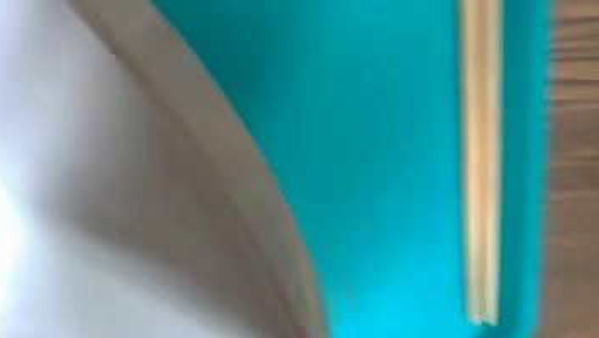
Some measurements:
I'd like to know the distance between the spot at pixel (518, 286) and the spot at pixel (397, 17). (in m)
Roughly 0.132 meters
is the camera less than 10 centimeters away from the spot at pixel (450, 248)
No
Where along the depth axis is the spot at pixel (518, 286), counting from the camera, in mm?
Roughly 246 millimeters
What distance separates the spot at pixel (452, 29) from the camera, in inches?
Roughly 8.7 inches
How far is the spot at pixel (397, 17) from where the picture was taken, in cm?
Roughly 21.8 centimeters
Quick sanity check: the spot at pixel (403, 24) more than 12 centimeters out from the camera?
Yes
